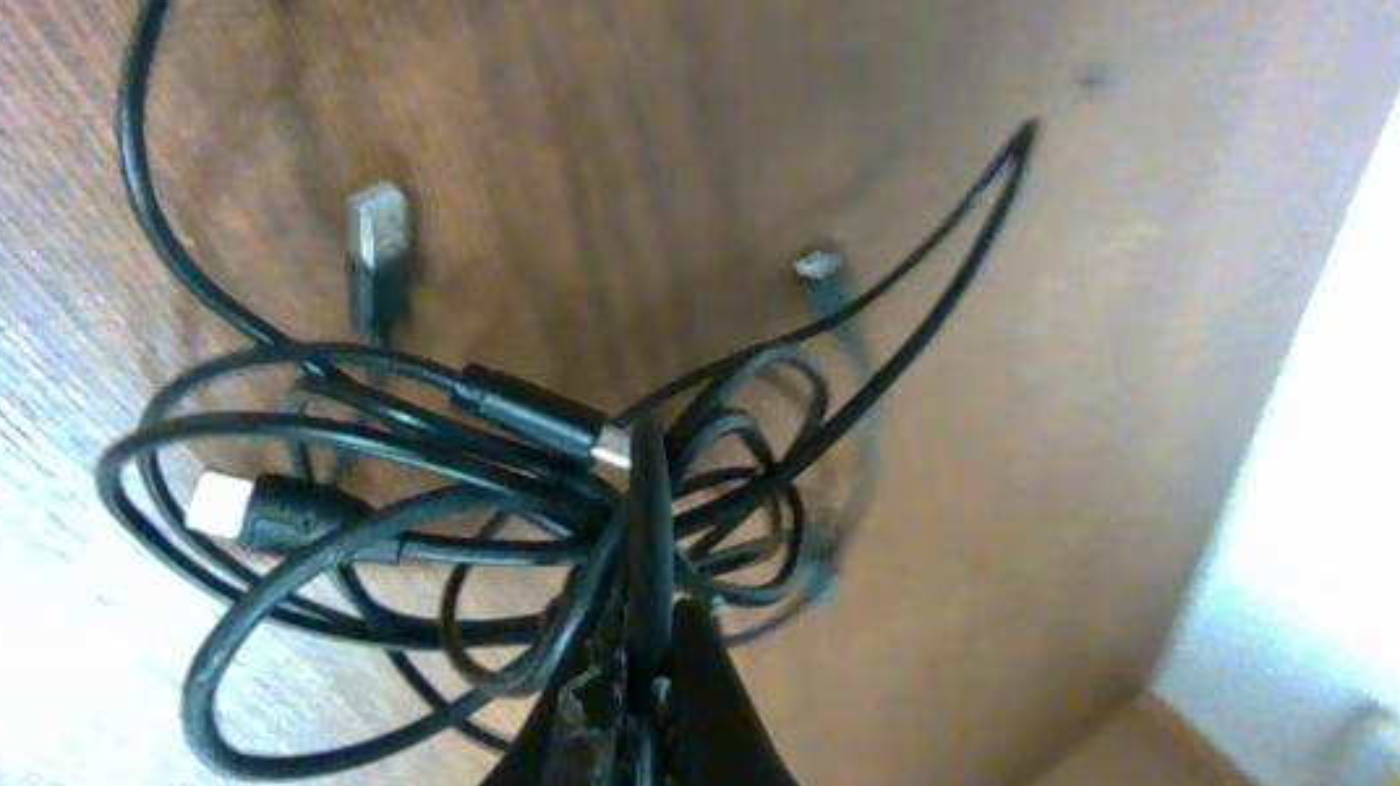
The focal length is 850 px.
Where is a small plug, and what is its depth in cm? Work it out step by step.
Position in the image: (272, 513)
Opposite edges: (271, 551), (284, 476)
Size in the image = sqrt((284 - 271)**2 + (551 - 476)**2) = 76 px
Real size ~ 1.6 cm
Distance from the camera = focal length * real size / size in the image = 850 * 1.6 / 76 = 17.9 cm
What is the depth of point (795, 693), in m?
0.408
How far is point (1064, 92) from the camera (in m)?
0.270
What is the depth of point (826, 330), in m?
0.271
